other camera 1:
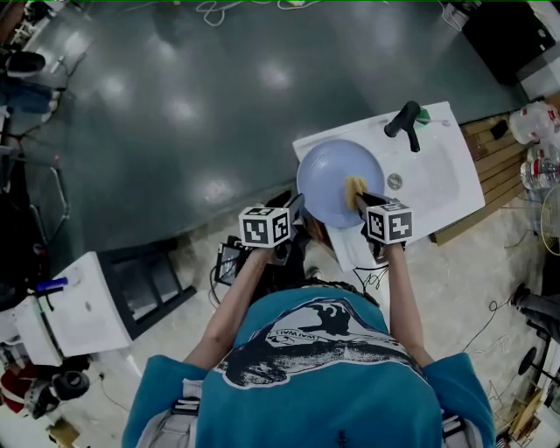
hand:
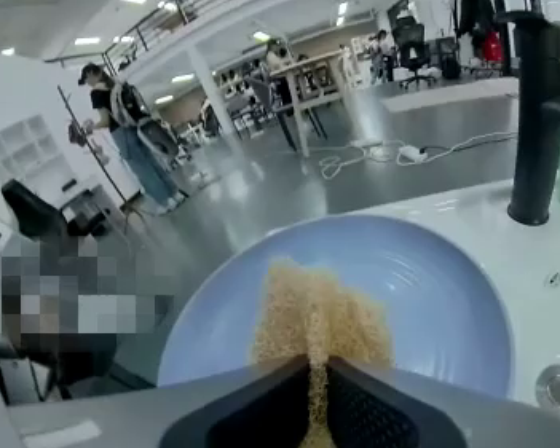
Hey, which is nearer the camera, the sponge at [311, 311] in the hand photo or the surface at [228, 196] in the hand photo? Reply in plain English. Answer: The nearer one is the sponge at [311, 311] in the hand photo.
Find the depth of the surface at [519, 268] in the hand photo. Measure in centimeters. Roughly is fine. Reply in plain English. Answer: It's 14 cm away.
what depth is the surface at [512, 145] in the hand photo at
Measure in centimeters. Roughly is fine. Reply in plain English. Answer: Estimated at 104 cm.
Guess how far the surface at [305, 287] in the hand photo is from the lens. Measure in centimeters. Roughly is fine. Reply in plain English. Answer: Depth: 11 cm.
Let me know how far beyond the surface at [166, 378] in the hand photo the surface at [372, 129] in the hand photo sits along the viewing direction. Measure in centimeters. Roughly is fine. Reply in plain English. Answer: Roughly 184 cm farther from the camera.
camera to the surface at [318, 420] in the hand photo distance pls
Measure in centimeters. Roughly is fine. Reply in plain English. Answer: I'd estimate 9 cm.
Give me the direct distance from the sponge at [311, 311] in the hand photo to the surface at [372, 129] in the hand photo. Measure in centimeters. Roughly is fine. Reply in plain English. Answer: Around 225 cm.
